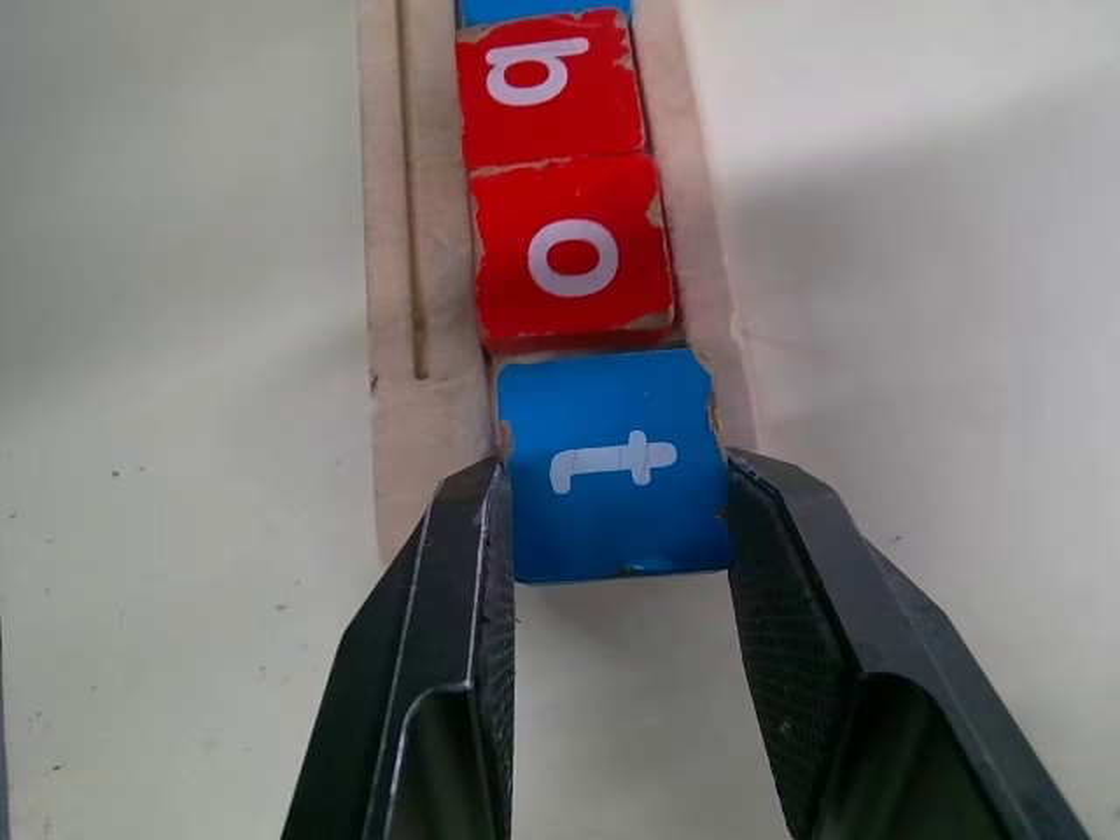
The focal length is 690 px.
Query: Not the length, the width: how wide is the blue block at (616, 459)?
Result: Close to 2.9cm.
Query: Who is nearer to the camera, the blue block at (616, 459) or the red block at (546, 83)?
Result: The blue block, I think.
